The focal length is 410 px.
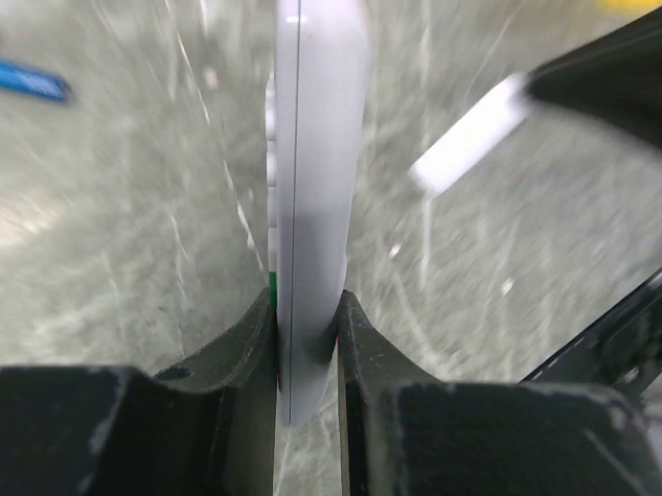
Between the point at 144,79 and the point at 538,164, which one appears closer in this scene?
the point at 144,79

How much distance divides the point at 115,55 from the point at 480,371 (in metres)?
0.290

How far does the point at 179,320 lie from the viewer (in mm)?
196

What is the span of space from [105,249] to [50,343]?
0.045m

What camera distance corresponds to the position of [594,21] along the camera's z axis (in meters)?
0.373

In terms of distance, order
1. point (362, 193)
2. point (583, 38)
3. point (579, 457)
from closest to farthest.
point (579, 457)
point (362, 193)
point (583, 38)

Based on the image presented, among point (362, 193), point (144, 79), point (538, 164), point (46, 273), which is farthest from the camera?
point (538, 164)

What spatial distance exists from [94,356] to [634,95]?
0.812 ft

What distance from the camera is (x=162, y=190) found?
19.4cm

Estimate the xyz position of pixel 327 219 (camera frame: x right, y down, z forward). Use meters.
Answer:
(-0.001, -0.006, 0.091)

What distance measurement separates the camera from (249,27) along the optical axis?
217mm

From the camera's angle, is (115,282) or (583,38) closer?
(115,282)

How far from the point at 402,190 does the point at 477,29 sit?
144 mm

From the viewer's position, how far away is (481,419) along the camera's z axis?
3.1 centimetres

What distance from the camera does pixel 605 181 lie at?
372 millimetres

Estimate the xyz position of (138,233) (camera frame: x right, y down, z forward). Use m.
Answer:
(-0.089, -0.007, 0.189)

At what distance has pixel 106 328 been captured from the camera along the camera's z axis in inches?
7.12

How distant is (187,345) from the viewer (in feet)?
0.647

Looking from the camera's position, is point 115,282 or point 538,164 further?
point 538,164

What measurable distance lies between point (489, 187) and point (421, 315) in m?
0.111

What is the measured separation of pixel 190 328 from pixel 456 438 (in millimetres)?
187

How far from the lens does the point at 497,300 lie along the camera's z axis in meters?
0.300

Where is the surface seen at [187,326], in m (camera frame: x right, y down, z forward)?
(-0.069, 0.038, 0.198)
